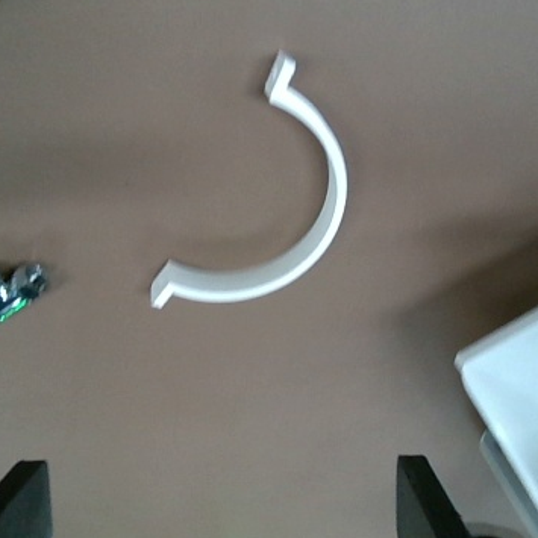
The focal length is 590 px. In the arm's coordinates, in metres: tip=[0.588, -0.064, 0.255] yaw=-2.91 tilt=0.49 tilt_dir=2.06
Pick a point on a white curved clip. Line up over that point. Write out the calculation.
White curved clip: at (337, 190)
Spot straight below the gripper: (191, 138)
Error right in the picture: about 0.094 m
Error up in the picture: about -0.040 m
Picture right, in the arm's axes = (cos(yaw), sin(yaw)) = (cos(-2.91), sin(-2.91)) = (-0.973, -0.230)
Picture up, in the arm's axes = (-sin(yaw), cos(yaw)) = (0.230, -0.973)
Move = error right * picture right + error up * picture up = 0.094 * (-0.973, -0.230) + (-0.040) * (0.230, -0.973) = (-0.101, 0.017) m
Goal = tip + move = (0.588, -0.064) + (-0.101, 0.017) = (0.487, -0.047) m
Distance to move = sqrt((-0.101)^2 + 0.017^2) = 0.102 m
Already lined up (within 0.02 m)? 0.102 >= 0.02, so no
